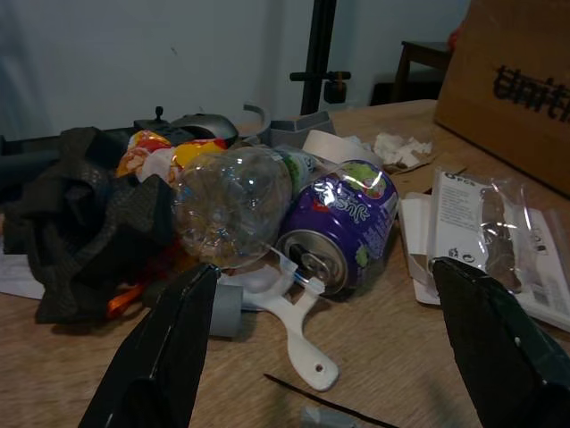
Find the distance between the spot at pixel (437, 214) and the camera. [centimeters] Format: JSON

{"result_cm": 27.9}

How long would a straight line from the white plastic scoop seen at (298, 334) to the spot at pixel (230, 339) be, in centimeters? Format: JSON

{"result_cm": 4.0}

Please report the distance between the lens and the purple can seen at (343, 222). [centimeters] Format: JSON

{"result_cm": 23.3}

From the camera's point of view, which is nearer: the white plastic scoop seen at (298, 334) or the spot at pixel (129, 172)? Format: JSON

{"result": "white plastic scoop seen at (298, 334)"}

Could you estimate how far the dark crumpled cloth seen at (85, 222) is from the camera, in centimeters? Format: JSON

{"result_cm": 20.1}

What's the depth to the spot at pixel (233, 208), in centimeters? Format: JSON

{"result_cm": 19.7}

